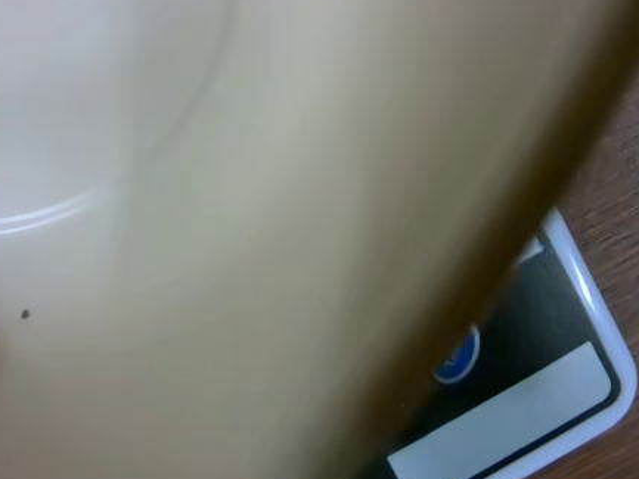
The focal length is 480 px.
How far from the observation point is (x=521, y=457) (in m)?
0.108

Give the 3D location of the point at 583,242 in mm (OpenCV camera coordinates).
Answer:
(69, 1, 122)

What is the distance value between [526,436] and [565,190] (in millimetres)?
62

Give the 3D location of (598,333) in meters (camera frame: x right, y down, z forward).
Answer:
(0.063, 0.021, 0.105)

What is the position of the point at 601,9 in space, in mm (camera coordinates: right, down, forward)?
(72, -58, 119)

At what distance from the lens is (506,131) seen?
122 mm

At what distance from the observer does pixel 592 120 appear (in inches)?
4.76

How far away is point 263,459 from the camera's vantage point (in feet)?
0.394

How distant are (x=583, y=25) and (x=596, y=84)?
0.050 feet

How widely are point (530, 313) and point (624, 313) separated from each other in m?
0.039

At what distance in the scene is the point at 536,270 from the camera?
10.4cm

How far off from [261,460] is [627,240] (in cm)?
11.0

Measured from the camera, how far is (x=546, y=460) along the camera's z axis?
108mm

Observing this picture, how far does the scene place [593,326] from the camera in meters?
0.105

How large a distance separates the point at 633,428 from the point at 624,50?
9.9cm

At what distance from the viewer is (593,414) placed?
0.107 m

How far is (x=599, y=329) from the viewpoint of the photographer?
105 millimetres

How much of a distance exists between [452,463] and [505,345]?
1.18 inches
